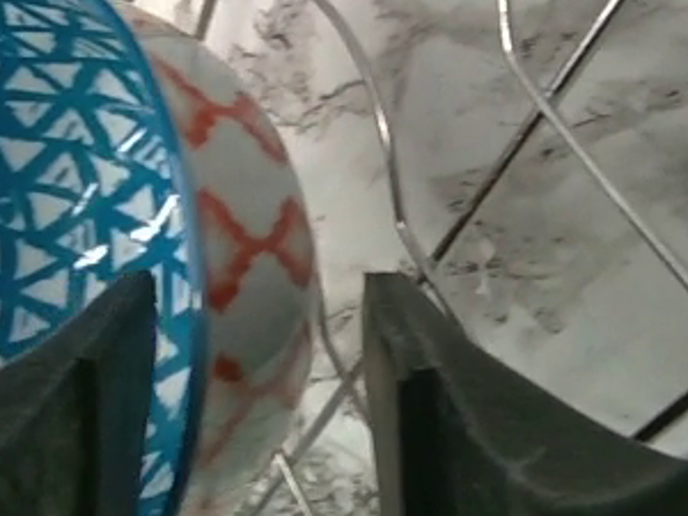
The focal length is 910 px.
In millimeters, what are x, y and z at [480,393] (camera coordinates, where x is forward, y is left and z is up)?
(93, -14, -13)

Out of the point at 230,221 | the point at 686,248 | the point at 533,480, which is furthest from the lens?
the point at 686,248

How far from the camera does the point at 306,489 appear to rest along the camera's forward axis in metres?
0.31

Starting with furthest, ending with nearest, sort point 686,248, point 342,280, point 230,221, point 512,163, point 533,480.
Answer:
point 342,280 > point 512,163 > point 686,248 > point 230,221 > point 533,480

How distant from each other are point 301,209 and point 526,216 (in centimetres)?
6.7

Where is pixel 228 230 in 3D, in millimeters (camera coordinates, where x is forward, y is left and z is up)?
(128, 16, 4)

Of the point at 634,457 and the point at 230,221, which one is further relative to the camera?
the point at 230,221

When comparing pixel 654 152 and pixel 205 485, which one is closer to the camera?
pixel 205 485

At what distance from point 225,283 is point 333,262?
137mm

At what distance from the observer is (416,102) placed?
0.22 metres

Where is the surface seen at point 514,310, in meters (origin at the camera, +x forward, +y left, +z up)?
(0.205, -0.038, -0.011)

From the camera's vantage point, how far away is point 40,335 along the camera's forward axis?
0.21 meters

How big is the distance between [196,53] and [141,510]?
7.0cm

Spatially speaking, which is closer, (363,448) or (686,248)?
(686,248)

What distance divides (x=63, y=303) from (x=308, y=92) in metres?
0.09

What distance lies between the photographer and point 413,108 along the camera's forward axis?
218 mm

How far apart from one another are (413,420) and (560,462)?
0.067 feet

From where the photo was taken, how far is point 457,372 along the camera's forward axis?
3.89 inches

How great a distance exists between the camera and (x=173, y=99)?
12.6 centimetres

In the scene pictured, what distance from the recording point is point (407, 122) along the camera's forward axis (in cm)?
22.1

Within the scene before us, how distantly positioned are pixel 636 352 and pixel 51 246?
131 mm

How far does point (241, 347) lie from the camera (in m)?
0.13

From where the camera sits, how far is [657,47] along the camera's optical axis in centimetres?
16.0
